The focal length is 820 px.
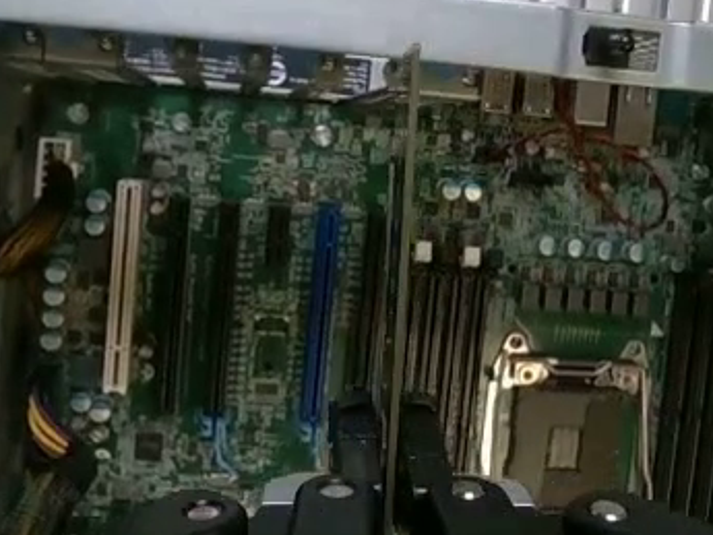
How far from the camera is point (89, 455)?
29.1 cm

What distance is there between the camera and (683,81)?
0.200 m

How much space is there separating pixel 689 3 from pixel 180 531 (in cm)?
35.8

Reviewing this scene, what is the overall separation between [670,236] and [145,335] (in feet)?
0.767

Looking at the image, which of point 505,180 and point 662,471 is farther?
point 662,471

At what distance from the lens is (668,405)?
379mm

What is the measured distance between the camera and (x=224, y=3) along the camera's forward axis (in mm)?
178

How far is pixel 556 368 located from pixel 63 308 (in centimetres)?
21.3

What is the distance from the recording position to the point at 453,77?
0.229 meters

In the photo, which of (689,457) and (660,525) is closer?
(660,525)

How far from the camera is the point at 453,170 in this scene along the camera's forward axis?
34.9 cm

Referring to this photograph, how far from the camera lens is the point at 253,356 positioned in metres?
0.349

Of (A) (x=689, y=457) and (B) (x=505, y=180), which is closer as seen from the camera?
(B) (x=505, y=180)

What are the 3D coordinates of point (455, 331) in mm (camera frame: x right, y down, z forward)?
(42, 27, 357)

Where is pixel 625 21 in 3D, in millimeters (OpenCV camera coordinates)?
(65, -60, 196)

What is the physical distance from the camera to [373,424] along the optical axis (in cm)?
15.1

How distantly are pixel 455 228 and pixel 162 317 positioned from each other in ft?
0.425
